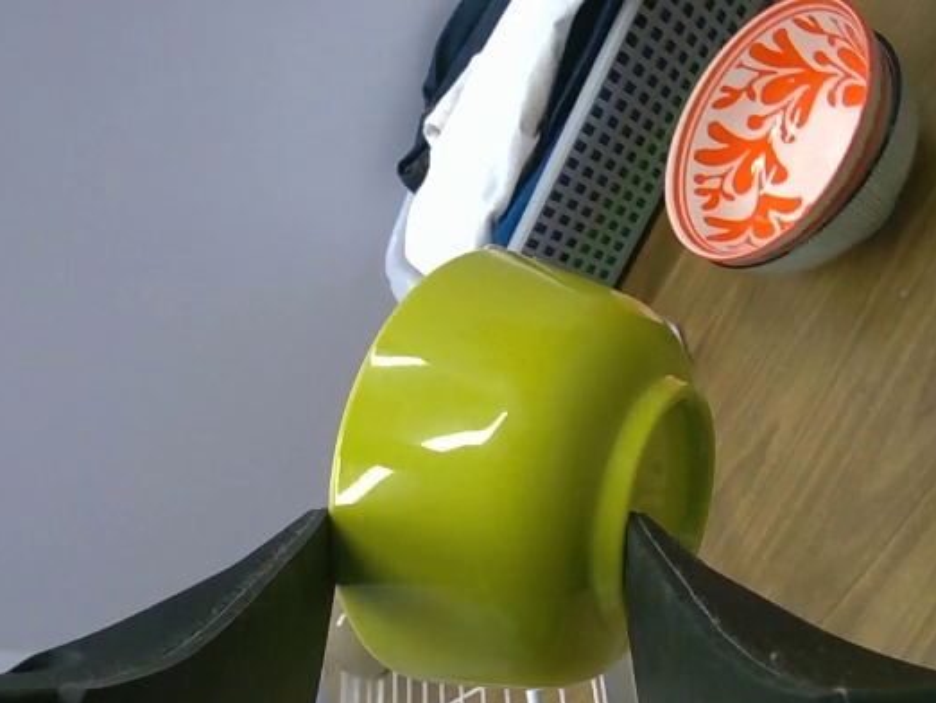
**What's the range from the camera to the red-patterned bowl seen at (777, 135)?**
Approx. 34.8 cm

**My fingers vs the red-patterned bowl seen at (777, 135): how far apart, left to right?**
13.9 cm to the right

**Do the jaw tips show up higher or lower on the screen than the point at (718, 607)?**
Higher

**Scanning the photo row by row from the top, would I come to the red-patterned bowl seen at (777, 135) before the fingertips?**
Yes

